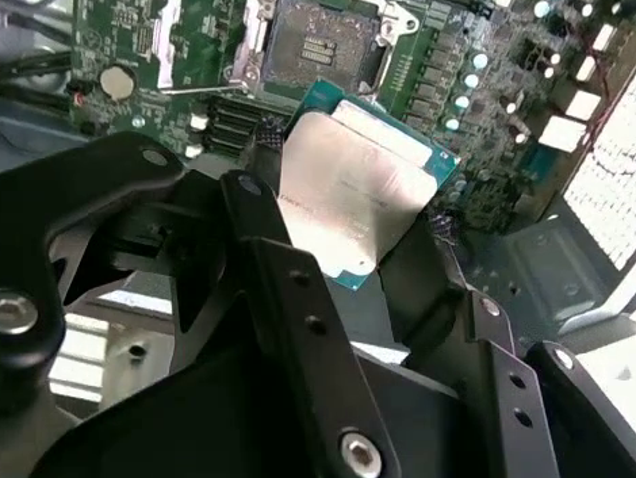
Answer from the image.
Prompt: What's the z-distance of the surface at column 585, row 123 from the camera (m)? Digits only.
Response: 0.309

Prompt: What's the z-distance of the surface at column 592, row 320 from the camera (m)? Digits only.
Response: 0.252

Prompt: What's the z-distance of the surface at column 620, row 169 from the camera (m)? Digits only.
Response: 0.280

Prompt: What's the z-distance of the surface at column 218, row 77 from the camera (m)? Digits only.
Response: 0.325

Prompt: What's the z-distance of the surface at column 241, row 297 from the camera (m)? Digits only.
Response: 0.087

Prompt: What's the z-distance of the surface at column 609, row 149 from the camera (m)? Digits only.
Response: 0.293

